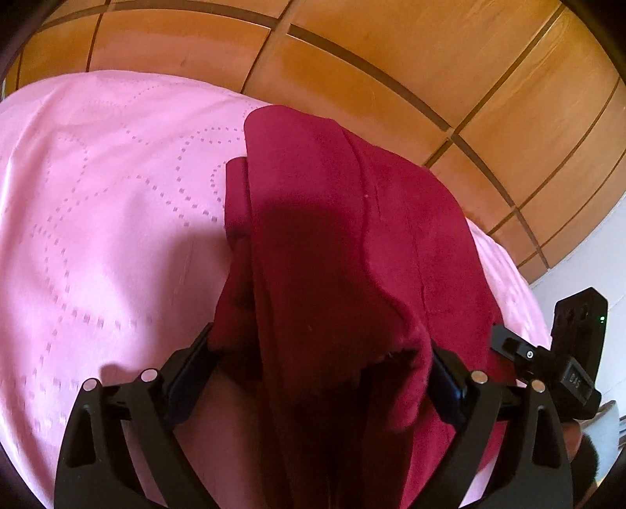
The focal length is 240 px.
Question: What depth does the camera see the spot at (270, 290) at? Answer in cm. Reply in plain English.
Answer: Maybe 9.2 cm.

Question: which is nearer, the pink bedspread @ (109, 219) or the spot at (127, 166)
Reply in plain English.
Answer: The pink bedspread @ (109, 219), by the look of it.

Question: Give me the range from the camera to the spot at (463, 146). Answer in cm. Reply in plain English.
Answer: I'd estimate 40.0 cm.

Question: What distance is there between the spot at (472, 161) and the pink bedspread @ (109, 219)? Answer in cm. Reply in plain English.
Answer: Estimated: 62.2 cm.

Question: So how far away from us is the spot at (421, 380) in this picture? Answer in cm. Reply in plain English.
Answer: 7.6 cm from the camera.

